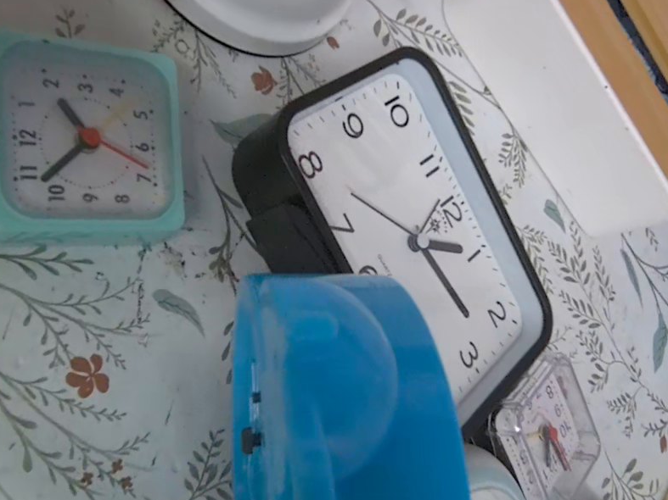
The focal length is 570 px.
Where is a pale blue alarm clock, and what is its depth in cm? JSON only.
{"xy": [76, 104], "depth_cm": 18.5}
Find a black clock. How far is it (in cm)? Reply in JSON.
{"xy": [365, 186], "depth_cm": 24.1}
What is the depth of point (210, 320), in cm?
22.8
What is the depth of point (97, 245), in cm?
20.9
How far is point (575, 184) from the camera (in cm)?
34.6
